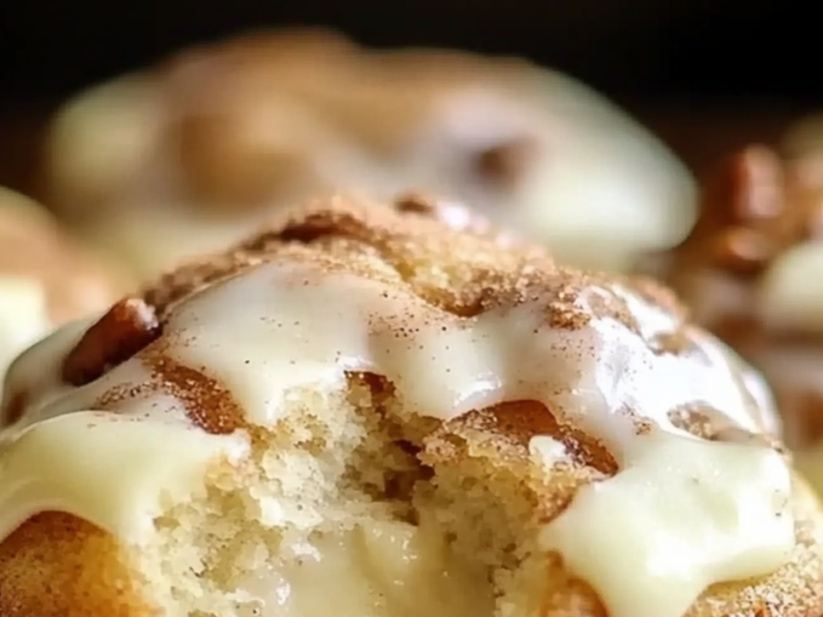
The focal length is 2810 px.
**Give the depth of the pecan piece located at column 110, row 341 relative to the camera. (in cm) Number only.**
25.3

